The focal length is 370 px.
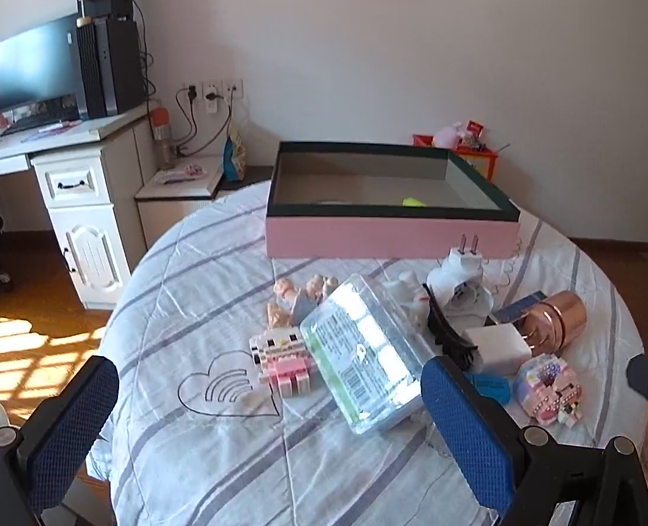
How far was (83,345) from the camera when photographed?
1123 millimetres

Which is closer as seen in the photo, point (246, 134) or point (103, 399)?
point (103, 399)

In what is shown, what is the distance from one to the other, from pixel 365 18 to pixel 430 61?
1.082 ft

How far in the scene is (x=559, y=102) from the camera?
1.438 meters

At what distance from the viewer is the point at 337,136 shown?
4.939 feet

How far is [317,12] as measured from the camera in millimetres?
1214

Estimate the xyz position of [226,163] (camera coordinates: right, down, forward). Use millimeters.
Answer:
(-372, -388, 1338)

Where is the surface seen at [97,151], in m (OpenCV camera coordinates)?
(-0.683, -0.346, 0.924)

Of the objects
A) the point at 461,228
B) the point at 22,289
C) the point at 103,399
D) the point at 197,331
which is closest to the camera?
the point at 103,399

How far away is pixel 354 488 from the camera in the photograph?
0.176m

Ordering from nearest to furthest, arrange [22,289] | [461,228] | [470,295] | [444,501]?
[444,501], [470,295], [461,228], [22,289]

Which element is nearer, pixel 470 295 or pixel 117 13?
pixel 470 295

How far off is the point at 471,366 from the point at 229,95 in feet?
4.763

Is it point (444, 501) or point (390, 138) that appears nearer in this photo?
point (444, 501)

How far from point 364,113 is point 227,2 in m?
0.741

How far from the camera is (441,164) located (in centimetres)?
57.0

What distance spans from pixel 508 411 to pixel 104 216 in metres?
1.227

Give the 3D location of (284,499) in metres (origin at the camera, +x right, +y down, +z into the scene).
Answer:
(-0.017, 0.130, 0.170)

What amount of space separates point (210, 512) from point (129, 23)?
1.526 metres

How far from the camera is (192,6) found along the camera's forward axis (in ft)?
3.751

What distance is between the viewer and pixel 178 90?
1.334m

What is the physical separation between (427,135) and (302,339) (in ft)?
4.910

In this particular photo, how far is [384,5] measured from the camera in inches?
47.60
